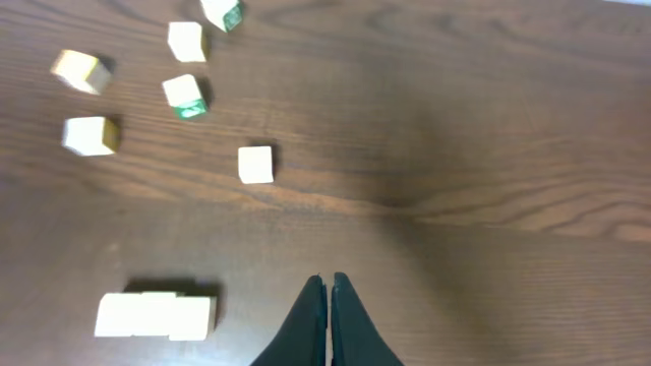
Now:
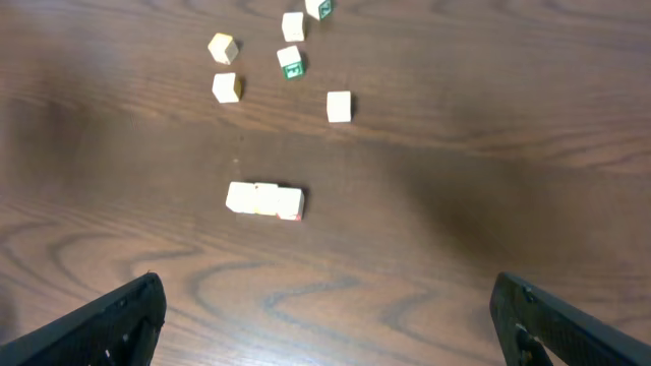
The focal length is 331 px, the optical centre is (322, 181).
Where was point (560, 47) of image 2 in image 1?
[511, 80]
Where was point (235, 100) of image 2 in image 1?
[107, 152]
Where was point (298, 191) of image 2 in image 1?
[206, 300]
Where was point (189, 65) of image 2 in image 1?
[31, 94]
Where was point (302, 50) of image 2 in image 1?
[203, 76]
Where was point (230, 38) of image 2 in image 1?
[93, 59]
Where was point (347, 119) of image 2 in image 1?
[268, 180]
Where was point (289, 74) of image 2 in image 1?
[185, 113]
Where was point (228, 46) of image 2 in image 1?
[90, 72]
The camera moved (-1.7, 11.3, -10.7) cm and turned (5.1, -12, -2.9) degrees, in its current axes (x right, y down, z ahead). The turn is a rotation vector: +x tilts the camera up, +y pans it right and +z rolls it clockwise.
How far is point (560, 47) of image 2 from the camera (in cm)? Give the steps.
Match in image 1: (511, 80)
Lens distortion: small
With the camera's turn undone = (511, 80) rotated by (-5.1, 12, 2.9) degrees = (616, 111)
Shift in y = 111 - 47 = 64 px
Pixels from centre = 111 - 181 = -70 px
Depth = (focal length * move down - pixels from centre * move ahead) / shift = (331 * 11.3 - (-70) * (-10.7)) / 64 = (3740.3 - 749) / 64 = 2991.3 / 64 = 46.7 cm
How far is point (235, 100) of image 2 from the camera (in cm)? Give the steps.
Match in image 1: (107, 152)
Lens distortion: small
With the camera's turn undone = (107, 152) rotated by (-5.1, 12, 2.9) degrees = (196, 175)
Shift in y = 175 - 100 = 75 px
Pixels from centre = 175 - 181 = -6 px
Depth = (focal length * move down - pixels from centre * move ahead) / shift = (331 * 11.3 - (-6) * (-10.7)) / 75 = (3740.3 - 64.2) / 75 = 3676.1 / 75 = 49.0 cm
